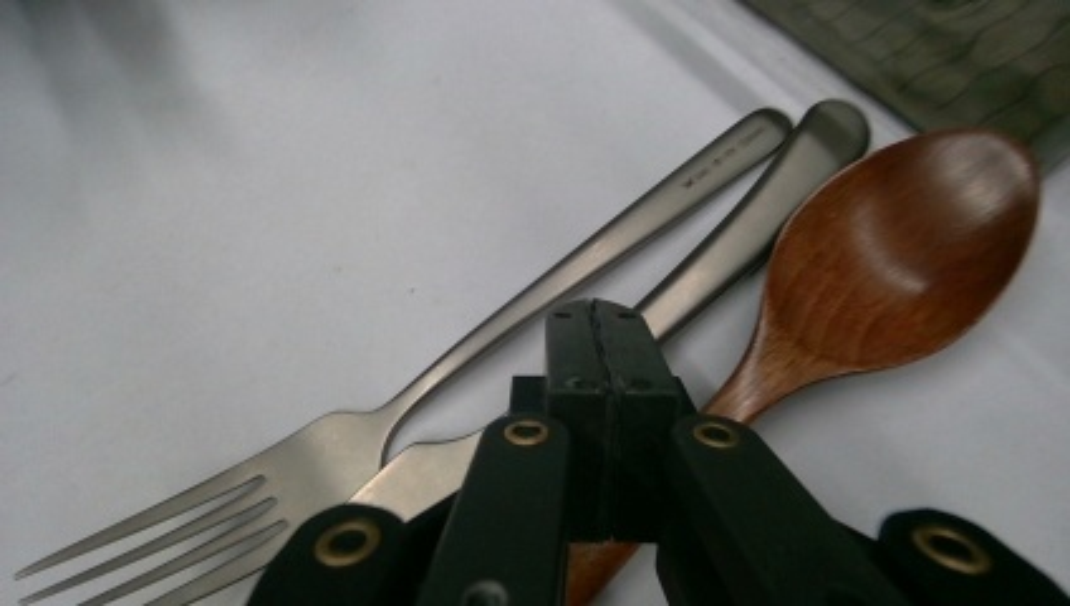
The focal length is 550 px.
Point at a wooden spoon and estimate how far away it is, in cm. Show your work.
Pixel: (904, 243)
Edge pixels: (819, 189), (905, 361)
Size in the image = √((905 - 819)² + (361 - 189)²) = 192 px
True size ≈ 4.1 cm
Depth = focal length · true size / size in the image = 550 · 4.1 / 192 = 11.7 cm
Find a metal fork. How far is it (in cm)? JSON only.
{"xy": [306, 473], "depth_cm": 11.9}
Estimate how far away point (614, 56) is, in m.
0.167
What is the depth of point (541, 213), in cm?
14.5
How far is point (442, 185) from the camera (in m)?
0.153
